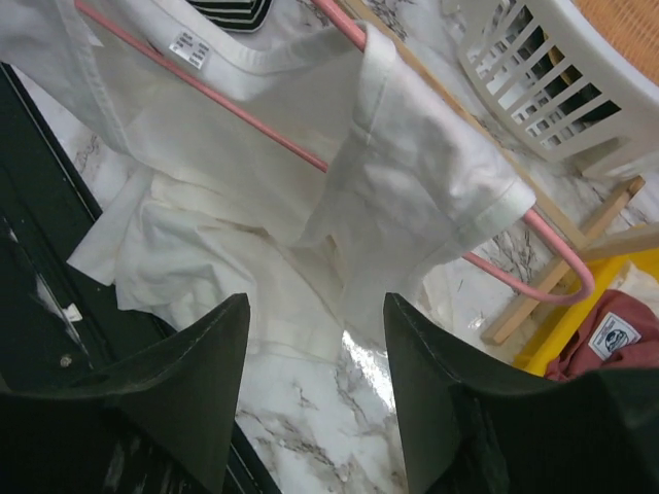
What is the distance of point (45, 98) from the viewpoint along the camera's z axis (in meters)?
0.391

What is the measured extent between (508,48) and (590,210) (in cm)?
21.5

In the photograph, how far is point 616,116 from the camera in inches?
13.71

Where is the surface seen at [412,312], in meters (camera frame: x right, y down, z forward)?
(0.024, 0.019, 0.119)

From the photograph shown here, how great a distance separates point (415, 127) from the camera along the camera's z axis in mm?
141

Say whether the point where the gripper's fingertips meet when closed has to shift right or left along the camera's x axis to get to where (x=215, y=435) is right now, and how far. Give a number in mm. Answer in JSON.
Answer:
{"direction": "left", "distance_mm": 25}

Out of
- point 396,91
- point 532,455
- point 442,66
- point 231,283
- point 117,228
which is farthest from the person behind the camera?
point 442,66

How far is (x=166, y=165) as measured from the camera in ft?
1.061

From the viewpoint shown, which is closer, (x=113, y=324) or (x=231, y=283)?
(x=231, y=283)

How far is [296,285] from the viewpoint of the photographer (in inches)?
15.47

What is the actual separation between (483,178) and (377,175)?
0.042 m

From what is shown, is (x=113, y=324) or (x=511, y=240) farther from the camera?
(x=511, y=240)

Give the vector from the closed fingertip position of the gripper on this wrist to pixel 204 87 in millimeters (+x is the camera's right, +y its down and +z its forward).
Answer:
(-57, -99, 49)

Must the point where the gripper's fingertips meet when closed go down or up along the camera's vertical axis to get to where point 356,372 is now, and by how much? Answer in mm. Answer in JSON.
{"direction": "down", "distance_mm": 98}

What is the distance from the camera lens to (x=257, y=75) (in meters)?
0.189

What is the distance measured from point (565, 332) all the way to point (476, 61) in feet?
0.966

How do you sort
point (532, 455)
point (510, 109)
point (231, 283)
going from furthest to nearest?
point (510, 109) → point (231, 283) → point (532, 455)

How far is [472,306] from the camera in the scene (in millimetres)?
420

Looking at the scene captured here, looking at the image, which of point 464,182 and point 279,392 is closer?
point 464,182

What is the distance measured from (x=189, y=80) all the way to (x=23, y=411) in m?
0.189

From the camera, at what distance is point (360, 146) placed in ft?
0.512

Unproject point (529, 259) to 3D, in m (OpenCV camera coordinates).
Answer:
(0.217, 0.012, 0.441)

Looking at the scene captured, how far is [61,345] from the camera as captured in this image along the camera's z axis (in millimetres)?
349

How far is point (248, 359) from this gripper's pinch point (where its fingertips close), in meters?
0.250

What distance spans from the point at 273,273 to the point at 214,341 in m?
0.288

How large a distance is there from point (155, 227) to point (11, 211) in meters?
0.153

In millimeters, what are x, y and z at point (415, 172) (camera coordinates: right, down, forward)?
(32, -29, 154)
